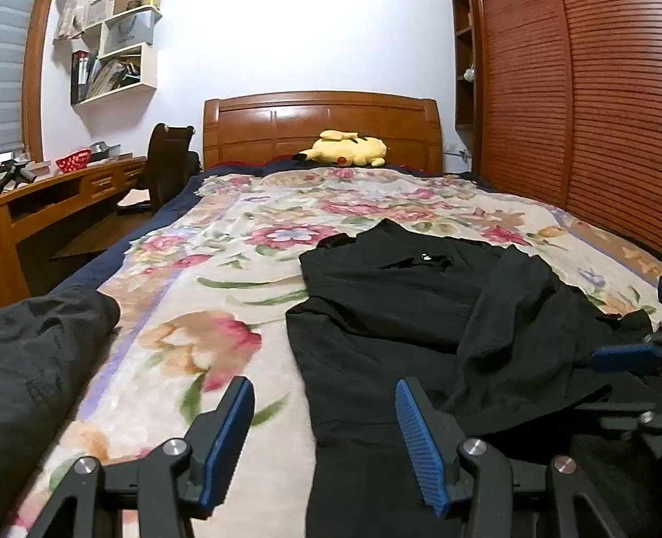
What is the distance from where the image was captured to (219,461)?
0.226 feet

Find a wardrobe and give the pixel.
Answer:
(619, 110)

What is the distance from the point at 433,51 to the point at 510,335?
220.7cm

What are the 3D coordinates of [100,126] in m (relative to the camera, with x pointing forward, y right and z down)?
(1.641, -1.557, -1.026)

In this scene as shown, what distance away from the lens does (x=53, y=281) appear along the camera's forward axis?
3.186 ft

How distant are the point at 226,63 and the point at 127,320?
75.10 inches

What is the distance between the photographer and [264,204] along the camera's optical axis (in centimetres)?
106.7

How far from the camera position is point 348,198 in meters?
1.20

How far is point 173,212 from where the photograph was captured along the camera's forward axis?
3.386ft

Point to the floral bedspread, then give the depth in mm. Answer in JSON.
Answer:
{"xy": [204, 294], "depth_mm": 462}

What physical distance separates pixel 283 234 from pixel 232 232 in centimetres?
14.2

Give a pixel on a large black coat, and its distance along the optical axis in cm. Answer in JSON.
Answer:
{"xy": [398, 330], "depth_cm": 33.7}

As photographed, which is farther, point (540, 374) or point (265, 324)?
point (265, 324)

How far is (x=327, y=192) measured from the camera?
132.6cm

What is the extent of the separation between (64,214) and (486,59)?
2.22m

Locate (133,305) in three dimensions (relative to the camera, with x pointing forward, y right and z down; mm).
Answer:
(430, -306, 50)

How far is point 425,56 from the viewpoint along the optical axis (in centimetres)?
177.4

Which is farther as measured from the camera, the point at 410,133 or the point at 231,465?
the point at 410,133

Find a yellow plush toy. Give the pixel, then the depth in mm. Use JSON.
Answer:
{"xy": [349, 149], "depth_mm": 1652}

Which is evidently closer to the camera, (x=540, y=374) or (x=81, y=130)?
(x=540, y=374)

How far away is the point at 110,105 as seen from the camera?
1.60 metres
